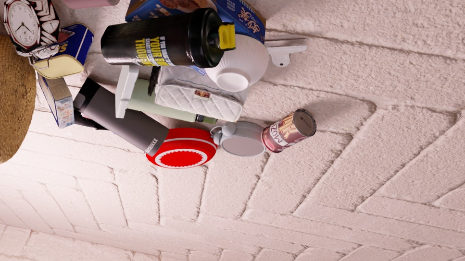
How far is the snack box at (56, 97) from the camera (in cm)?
103.4
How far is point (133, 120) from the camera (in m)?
1.05
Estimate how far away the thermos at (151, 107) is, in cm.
103.4
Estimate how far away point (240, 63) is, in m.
0.74
